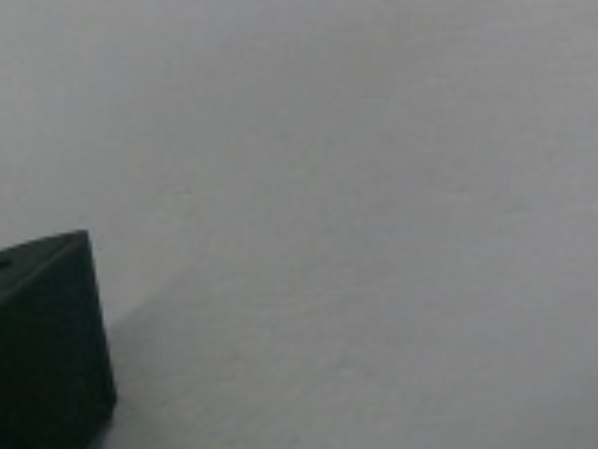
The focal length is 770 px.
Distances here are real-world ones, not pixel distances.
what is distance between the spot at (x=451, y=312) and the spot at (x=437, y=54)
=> about 1.7 inches
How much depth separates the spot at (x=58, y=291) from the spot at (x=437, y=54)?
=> about 1.5 inches
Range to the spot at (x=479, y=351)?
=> about 3.8 inches
